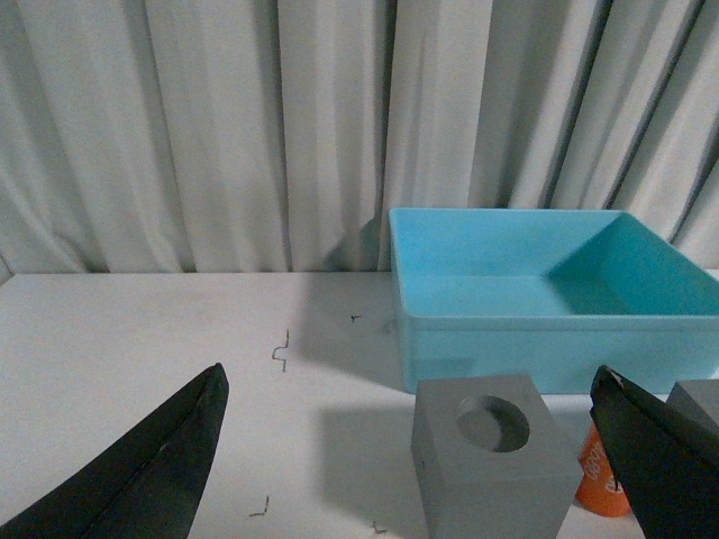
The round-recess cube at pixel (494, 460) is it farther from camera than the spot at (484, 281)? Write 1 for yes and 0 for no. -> 0
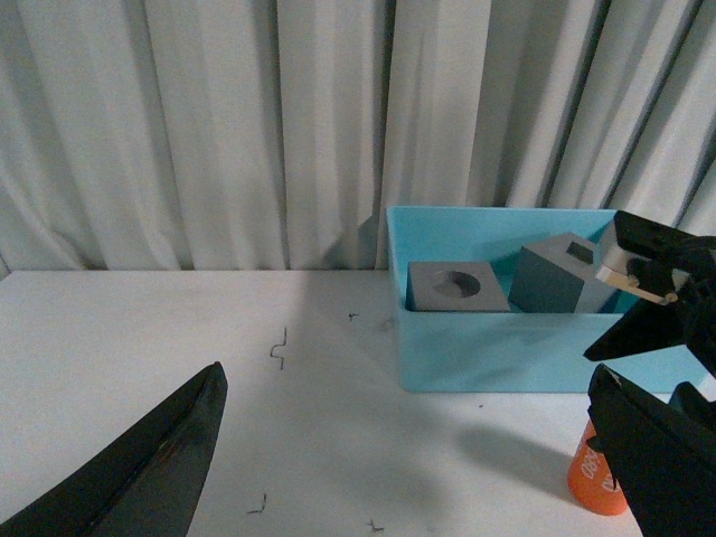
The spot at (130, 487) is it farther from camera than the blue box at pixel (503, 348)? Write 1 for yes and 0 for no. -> 0
